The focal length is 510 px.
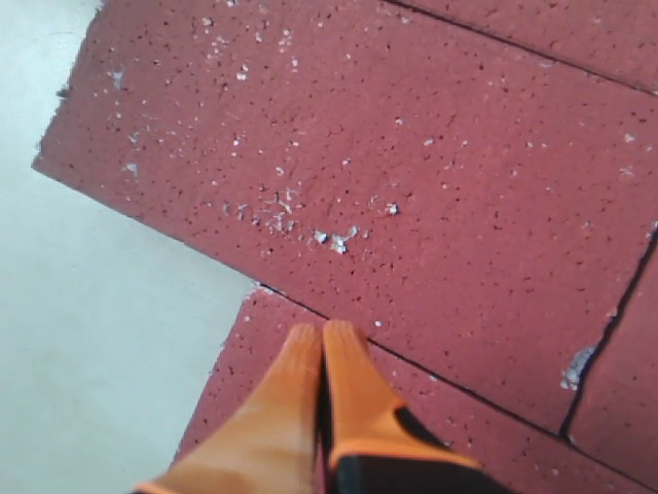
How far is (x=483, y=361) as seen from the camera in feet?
0.598

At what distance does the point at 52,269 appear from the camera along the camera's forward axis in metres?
0.285

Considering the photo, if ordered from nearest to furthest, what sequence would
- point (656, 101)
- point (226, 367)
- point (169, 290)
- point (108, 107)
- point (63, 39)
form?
1. point (656, 101)
2. point (226, 367)
3. point (108, 107)
4. point (169, 290)
5. point (63, 39)

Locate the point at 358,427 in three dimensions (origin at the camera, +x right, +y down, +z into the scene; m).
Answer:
(0.005, 0.030, 0.075)

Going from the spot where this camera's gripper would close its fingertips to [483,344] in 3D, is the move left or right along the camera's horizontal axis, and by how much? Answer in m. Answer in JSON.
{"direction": "right", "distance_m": 0.057}

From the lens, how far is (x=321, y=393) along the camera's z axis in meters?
0.095

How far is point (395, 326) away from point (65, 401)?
0.652 feet

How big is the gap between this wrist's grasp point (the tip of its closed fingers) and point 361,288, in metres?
0.076

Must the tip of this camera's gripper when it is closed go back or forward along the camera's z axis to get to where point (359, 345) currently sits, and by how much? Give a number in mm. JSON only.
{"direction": "back", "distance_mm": 17}

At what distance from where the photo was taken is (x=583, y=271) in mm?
176

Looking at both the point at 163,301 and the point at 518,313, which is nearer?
the point at 518,313

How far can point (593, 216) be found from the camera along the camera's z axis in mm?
176

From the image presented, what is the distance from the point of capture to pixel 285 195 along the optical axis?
204 mm

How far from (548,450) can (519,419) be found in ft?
0.042

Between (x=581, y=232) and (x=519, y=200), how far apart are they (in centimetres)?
2.3

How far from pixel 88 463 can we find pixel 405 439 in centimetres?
26.3

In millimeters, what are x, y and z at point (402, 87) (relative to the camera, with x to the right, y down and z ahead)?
(29, -53, 194)

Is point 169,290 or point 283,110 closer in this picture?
point 283,110

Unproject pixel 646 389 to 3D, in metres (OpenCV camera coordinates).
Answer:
(0.106, 0.054, 0.169)

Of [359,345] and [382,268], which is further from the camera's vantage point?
[382,268]

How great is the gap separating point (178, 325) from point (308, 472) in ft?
0.715

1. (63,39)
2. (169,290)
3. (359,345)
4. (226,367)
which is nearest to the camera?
(359,345)

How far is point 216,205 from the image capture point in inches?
8.31

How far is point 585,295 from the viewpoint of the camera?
175 millimetres

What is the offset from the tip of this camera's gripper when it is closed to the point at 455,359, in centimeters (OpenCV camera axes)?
(4.7, 1.7, 6.5)

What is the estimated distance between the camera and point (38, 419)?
11.10 inches
